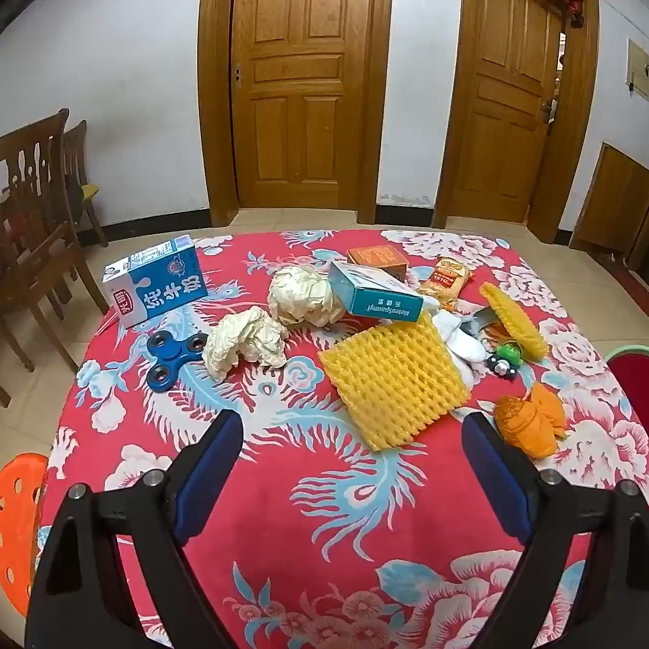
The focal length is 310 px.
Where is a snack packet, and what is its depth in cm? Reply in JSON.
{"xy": [448, 281], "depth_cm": 31.4}
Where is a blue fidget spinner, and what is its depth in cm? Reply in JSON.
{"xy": [173, 357], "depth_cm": 23.2}
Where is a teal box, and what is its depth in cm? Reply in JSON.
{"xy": [377, 295], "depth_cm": 19.4}
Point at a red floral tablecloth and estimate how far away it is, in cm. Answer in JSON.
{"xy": [368, 519], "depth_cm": 16.2}
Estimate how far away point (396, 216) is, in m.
1.71
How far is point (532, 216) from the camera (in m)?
1.92
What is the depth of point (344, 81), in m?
1.29
